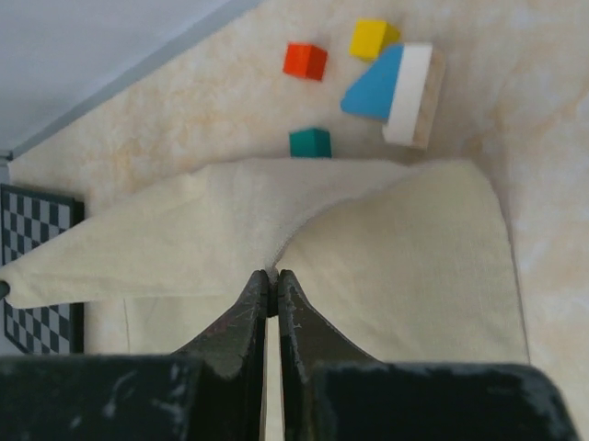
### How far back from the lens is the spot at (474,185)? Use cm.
approx. 26.4 cm

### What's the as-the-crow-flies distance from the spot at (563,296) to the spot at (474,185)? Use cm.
approx. 8.5 cm

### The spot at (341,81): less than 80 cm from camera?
yes

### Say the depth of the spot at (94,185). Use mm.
approx. 584 mm

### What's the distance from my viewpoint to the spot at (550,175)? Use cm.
approx. 24.2 cm

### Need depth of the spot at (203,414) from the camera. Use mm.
approx. 36 mm

